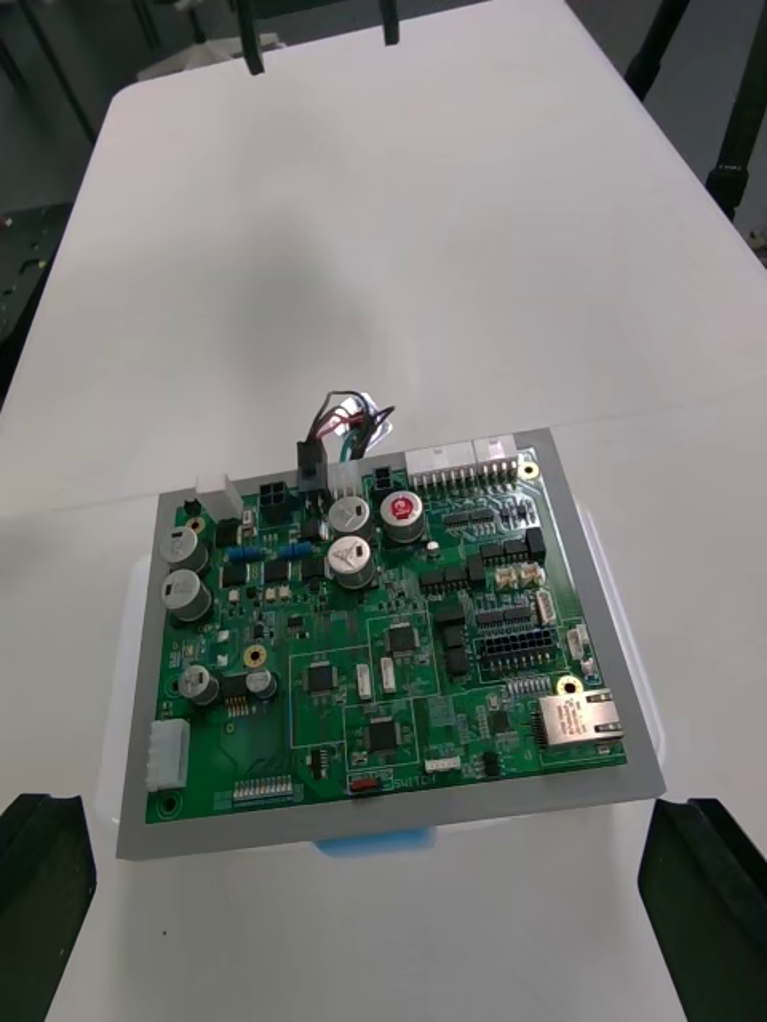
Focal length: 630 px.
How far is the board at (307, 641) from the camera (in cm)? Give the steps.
Physical size ≈ 17.2 cm
Edges: (160, 661), (580, 606)
Apparent size = √((580 − 160)² + (661 − 606)²) = 424 px
Distance from the camera = focal length × physical size / apparent size = 630 × 17.2 / 424 = 25.6 cm
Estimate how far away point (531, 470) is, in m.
0.285
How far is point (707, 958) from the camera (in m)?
0.083
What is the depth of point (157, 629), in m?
0.271
